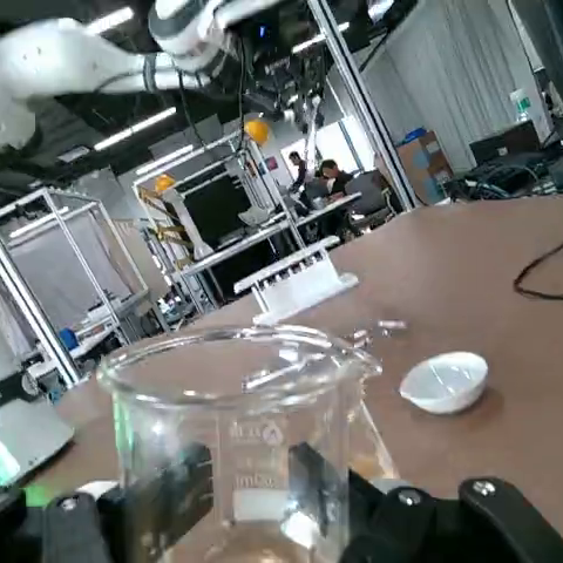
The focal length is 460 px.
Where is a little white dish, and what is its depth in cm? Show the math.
Location: (445, 384)
Endpoints: (401, 382), (486, 382)
Size in the image = 486 - 401 = 85 px
Actual size ≈ 6.7 cm
Depth = focal length · actual size / size in the image = 460 · 6.7 / 85 = 36.3 cm
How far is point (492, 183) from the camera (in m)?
1.033
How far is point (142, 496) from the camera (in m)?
0.102
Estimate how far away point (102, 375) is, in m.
0.111
